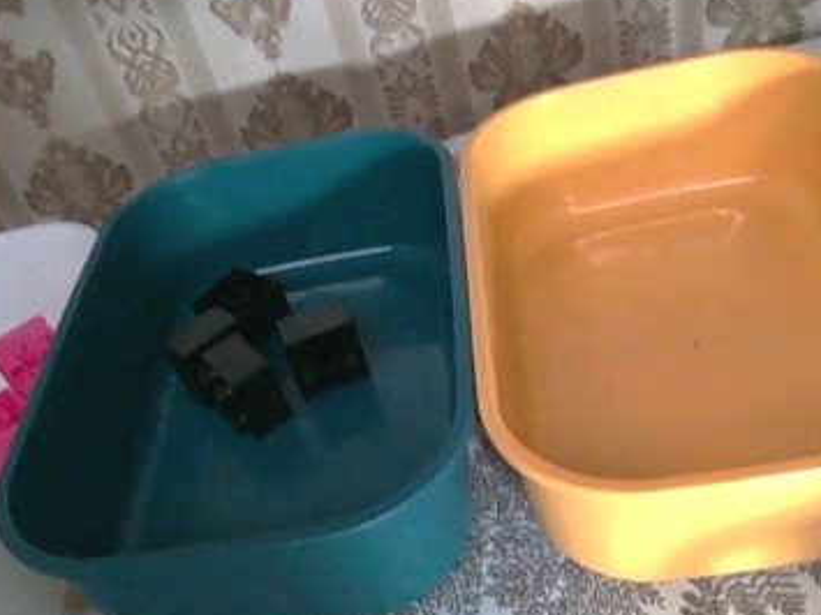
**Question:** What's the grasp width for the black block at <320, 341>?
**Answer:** 30 millimeters

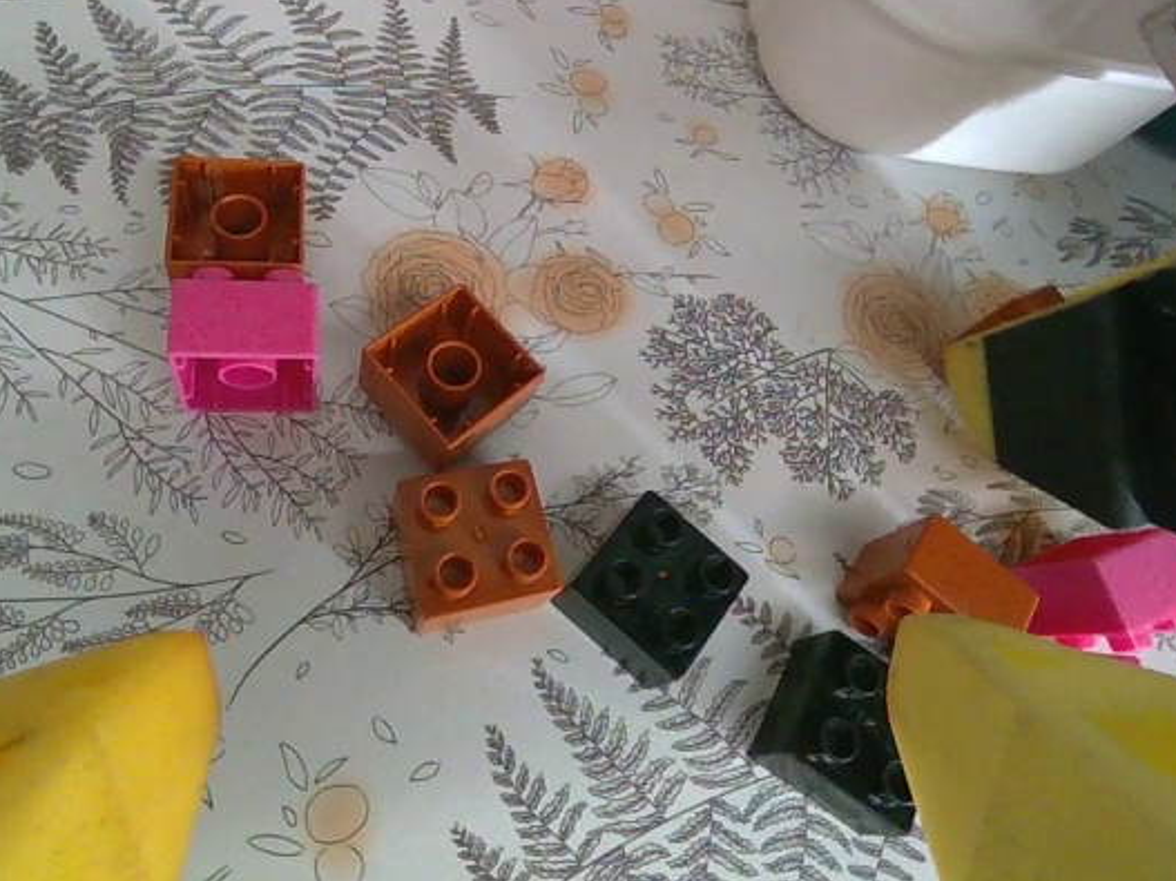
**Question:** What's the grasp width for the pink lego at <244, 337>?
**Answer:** 31 millimeters

